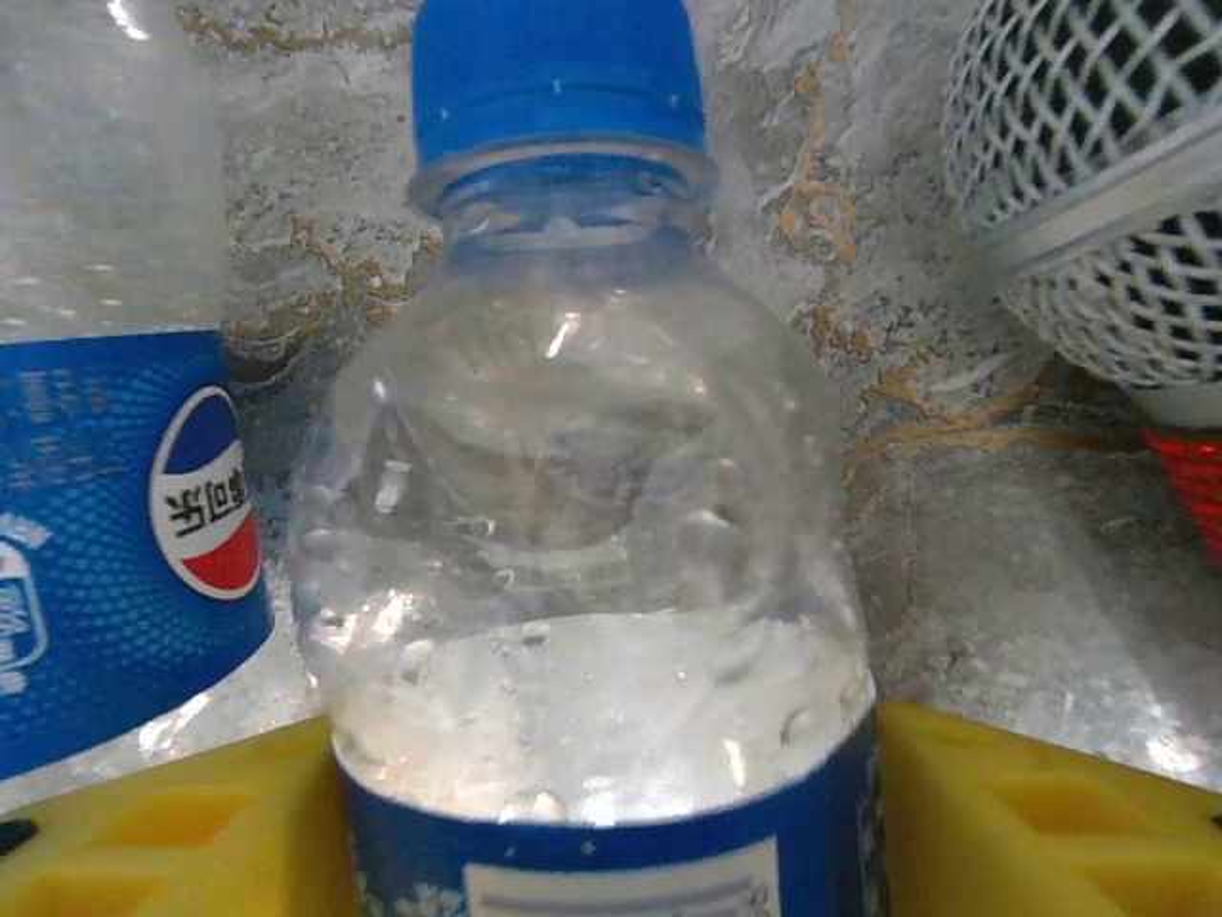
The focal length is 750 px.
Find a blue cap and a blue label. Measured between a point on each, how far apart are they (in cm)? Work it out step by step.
Blue cap: at (506, 71), depth ≈ 7.0 cm
Blue label: at (134, 600), depth ≈ 7.8 cm
Difference in the image plane ≈ 6.5 cm
Depth difference = 7.8 - 7.0 = 0.8 cm
Straight-line distance = √(difference in the image plane² + depth difference²) = √(6.5² + 0.8²) = 6.5 cm
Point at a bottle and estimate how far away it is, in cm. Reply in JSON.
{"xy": [575, 593], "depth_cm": 6.7}
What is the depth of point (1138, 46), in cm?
5.2
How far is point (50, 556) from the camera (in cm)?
7.1
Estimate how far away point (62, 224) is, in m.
0.07
